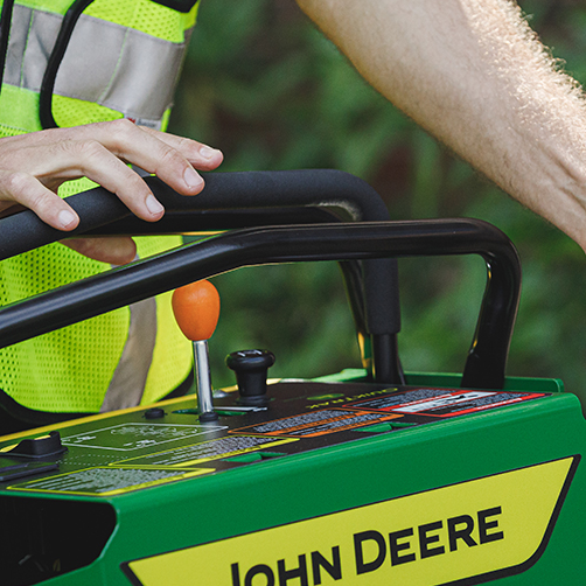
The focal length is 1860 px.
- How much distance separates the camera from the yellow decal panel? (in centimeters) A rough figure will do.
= 100
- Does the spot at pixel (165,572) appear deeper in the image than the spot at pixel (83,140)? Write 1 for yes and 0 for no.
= 0
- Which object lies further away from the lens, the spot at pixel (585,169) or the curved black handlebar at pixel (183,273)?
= spot at pixel (585,169)
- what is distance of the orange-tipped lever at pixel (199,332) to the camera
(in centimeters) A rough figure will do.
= 115
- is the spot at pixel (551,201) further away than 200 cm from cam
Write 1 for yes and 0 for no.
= 0
